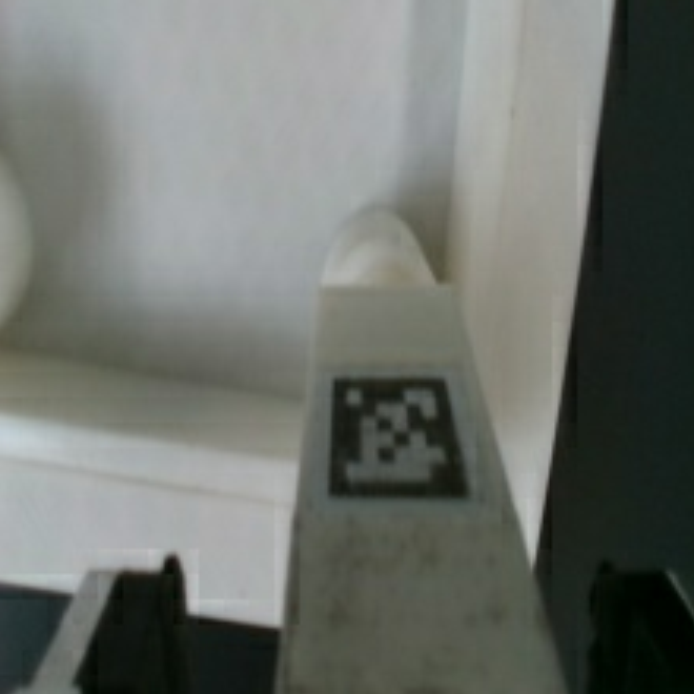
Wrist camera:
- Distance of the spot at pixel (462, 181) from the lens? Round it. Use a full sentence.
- The spot at pixel (462, 181) sits 13 centimetres from the camera.
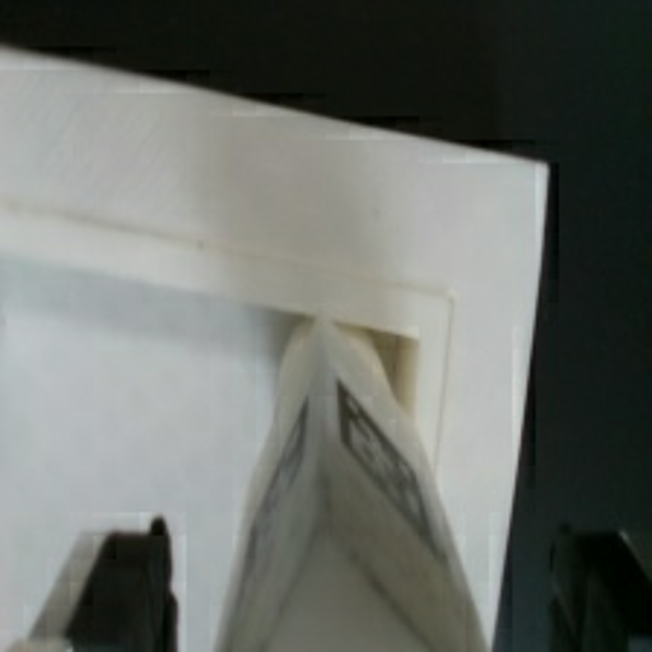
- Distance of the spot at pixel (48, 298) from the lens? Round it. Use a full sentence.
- The spot at pixel (48, 298) sits 13 centimetres from the camera.
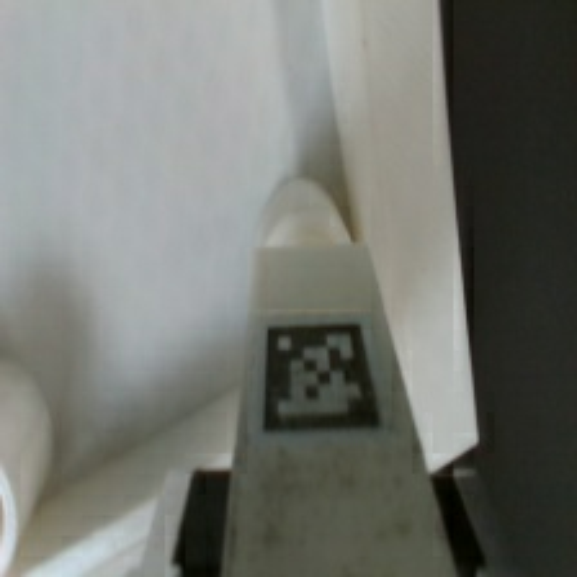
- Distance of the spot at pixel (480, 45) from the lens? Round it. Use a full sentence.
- The spot at pixel (480, 45) sits 14 centimetres from the camera.
